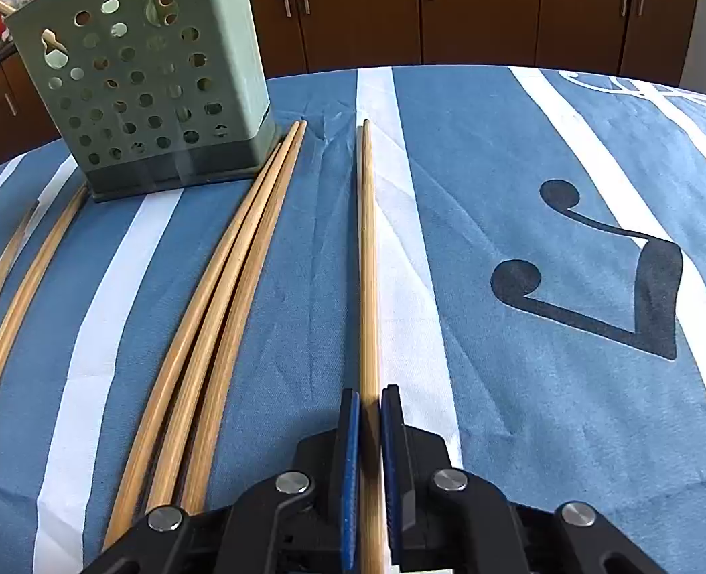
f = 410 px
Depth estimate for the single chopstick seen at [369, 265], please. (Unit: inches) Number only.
6.5
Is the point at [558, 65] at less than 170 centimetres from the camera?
yes
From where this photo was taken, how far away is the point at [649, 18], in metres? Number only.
0.983
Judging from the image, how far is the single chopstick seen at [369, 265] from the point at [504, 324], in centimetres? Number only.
5.8
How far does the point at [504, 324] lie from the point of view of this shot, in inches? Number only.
5.6
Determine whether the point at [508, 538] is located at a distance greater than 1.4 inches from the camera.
yes
